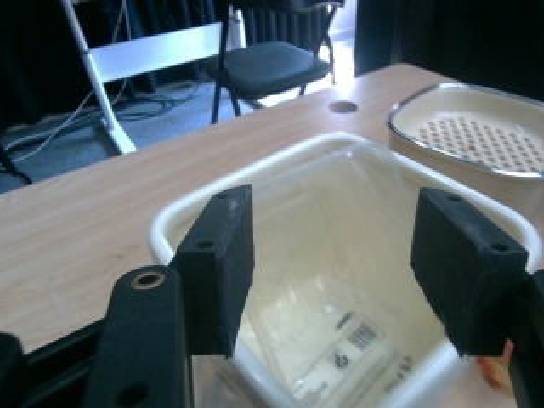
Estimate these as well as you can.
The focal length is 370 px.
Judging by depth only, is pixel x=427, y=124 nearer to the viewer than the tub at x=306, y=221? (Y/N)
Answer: N
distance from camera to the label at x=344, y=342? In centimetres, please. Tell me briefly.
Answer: The label at x=344, y=342 lies at roughly 28.6 centimetres from the camera.
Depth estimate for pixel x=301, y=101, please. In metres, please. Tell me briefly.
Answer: Pixel x=301, y=101 is at a depth of 0.646 metres.
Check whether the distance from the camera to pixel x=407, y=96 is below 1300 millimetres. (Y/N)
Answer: Y
